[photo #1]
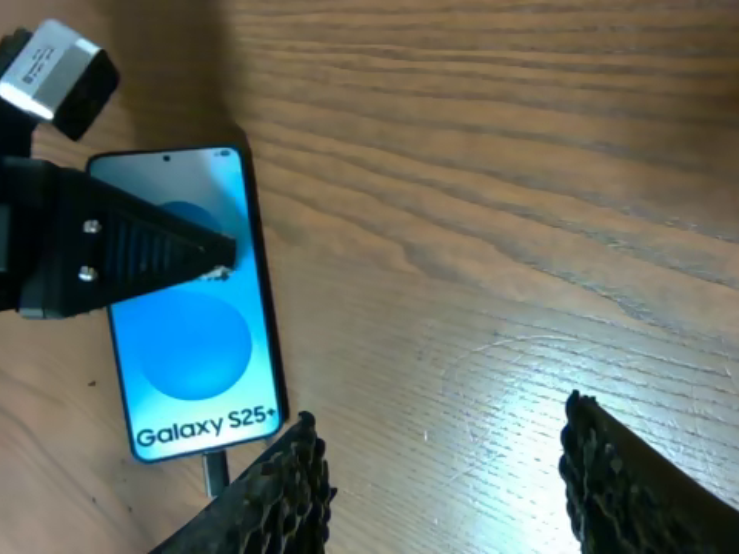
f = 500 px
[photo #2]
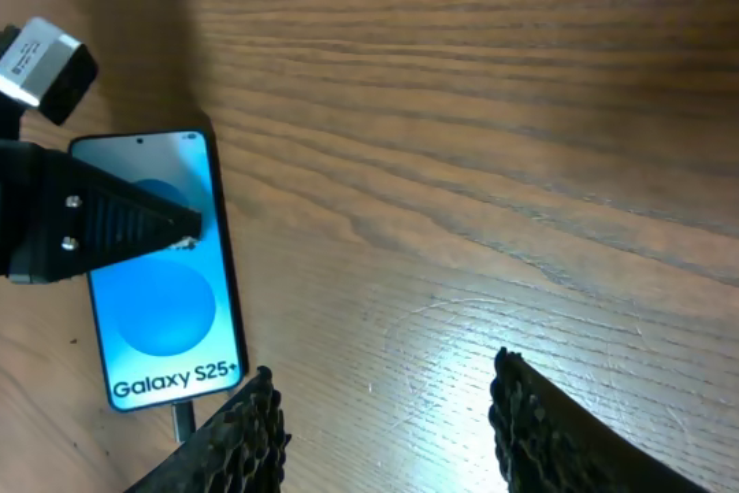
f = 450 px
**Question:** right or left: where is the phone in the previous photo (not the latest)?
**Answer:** left

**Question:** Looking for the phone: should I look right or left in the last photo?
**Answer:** left

